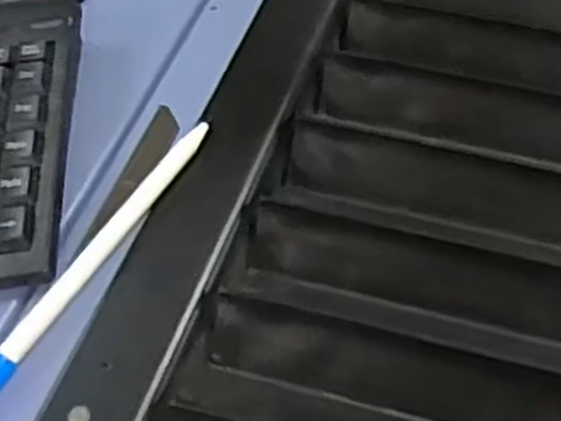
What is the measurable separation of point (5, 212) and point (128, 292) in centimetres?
5.9

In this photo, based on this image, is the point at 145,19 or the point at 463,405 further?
the point at 145,19

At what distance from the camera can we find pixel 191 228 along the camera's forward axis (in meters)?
0.35

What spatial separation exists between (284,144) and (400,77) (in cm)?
6.8

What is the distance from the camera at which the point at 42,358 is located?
325 mm

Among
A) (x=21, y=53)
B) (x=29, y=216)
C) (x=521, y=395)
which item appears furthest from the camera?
(x=21, y=53)

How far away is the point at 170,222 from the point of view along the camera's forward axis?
354 mm

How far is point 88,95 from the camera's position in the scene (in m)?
0.39

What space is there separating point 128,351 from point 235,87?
0.440 feet

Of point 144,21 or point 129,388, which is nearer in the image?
point 129,388

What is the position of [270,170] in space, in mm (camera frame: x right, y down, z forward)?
(-4, -19, 372)

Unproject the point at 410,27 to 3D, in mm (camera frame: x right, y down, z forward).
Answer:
(65, -92, 397)

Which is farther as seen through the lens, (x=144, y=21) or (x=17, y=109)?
(x=144, y=21)

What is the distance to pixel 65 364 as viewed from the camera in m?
0.32

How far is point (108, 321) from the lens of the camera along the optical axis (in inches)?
13.05

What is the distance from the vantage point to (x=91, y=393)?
320 millimetres

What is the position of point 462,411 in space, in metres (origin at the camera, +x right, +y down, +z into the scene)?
(0.069, 0.076, 0.309)

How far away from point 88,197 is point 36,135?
0.03 m

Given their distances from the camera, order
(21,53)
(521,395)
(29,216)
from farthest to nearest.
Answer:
(21,53)
(29,216)
(521,395)

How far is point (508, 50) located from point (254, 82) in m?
0.12

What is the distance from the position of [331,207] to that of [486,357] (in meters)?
0.09

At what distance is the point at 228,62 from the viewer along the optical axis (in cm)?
40.0

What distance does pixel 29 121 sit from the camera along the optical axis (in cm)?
36.6
